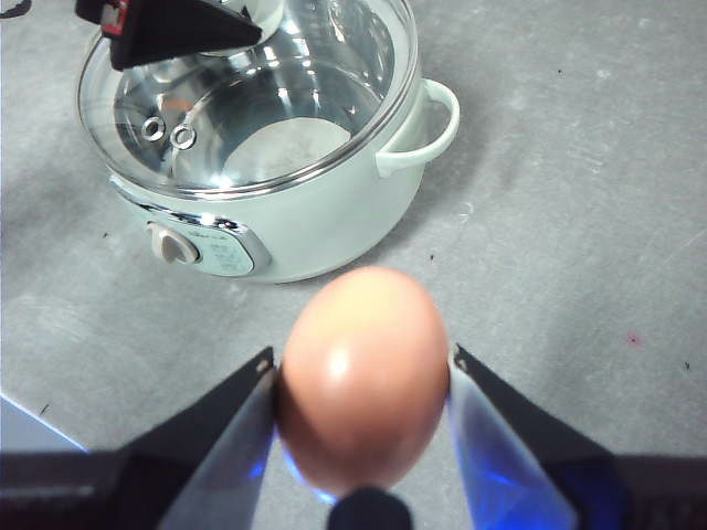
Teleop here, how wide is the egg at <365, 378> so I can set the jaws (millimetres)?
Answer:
around 39 mm
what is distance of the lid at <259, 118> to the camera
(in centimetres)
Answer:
around 47.6 cm
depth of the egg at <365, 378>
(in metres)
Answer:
around 0.105 m
